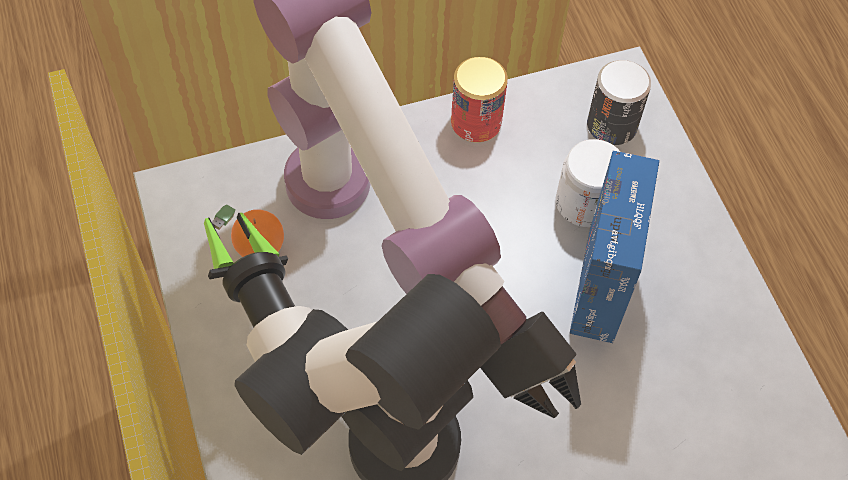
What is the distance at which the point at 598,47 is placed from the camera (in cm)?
264.5

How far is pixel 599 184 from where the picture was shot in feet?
4.896

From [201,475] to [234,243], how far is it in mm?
539

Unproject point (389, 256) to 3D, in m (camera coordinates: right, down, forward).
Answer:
(-0.038, 0.018, 1.269)

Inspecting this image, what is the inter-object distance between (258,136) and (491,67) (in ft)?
2.057

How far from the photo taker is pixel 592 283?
136.8cm

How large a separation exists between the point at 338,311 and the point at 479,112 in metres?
0.338

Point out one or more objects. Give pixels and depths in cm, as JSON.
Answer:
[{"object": "can", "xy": [478, 99], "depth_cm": 155.2}, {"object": "box", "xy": [615, 246], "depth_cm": 133.0}]

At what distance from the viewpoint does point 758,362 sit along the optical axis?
148.1 cm

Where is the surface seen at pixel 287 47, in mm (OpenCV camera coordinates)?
(-152, -214, 1269)

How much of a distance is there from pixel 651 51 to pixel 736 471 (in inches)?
56.60

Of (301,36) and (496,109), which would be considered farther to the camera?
(496,109)

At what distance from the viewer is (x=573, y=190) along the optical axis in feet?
4.959

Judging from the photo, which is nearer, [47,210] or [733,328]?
[733,328]

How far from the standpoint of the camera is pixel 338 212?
156.0cm

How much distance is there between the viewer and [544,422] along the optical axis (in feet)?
4.705

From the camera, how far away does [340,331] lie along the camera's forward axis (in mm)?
1185
